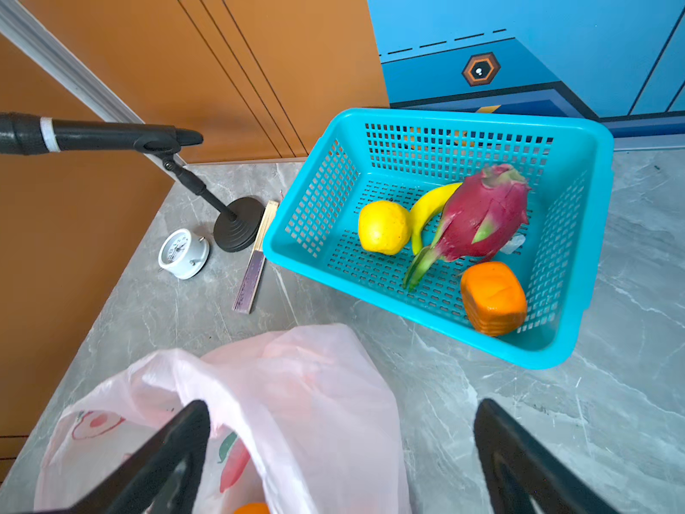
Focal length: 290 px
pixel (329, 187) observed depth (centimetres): 46
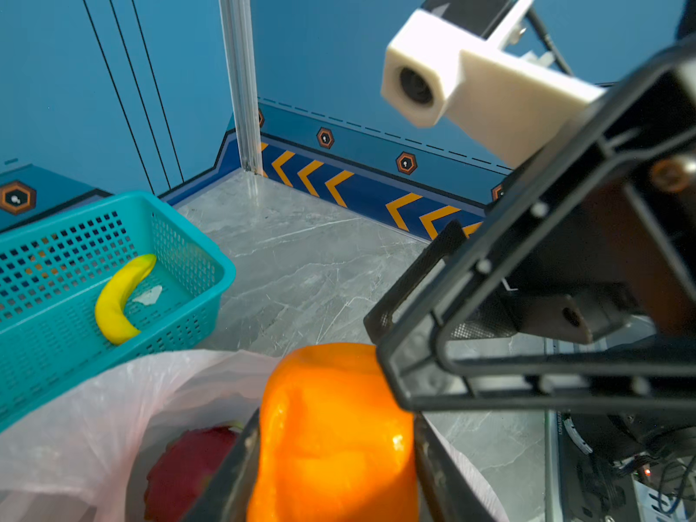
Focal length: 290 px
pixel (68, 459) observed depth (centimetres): 12
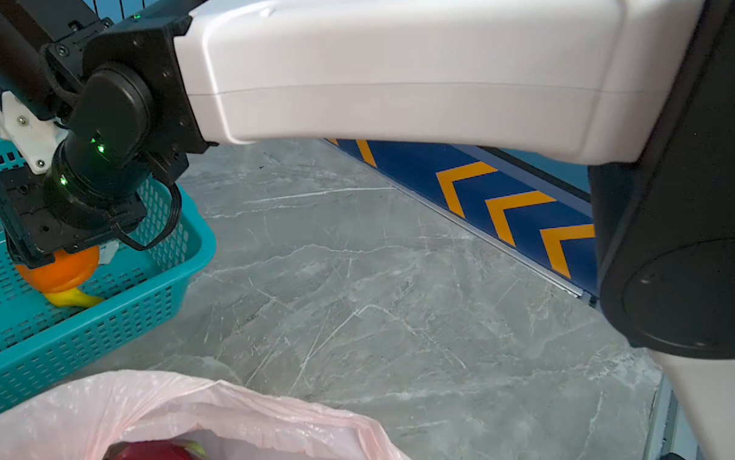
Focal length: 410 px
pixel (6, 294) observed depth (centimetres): 36
